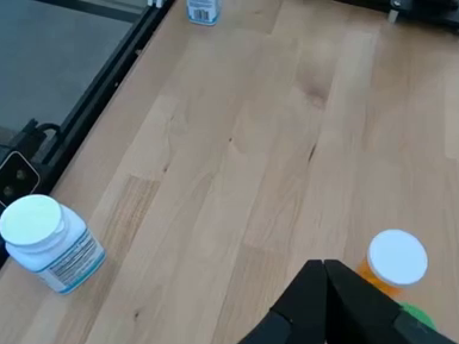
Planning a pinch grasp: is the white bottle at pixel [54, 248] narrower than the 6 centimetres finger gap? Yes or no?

Yes.

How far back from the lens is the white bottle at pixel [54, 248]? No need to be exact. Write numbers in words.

Twenty-seven centimetres.

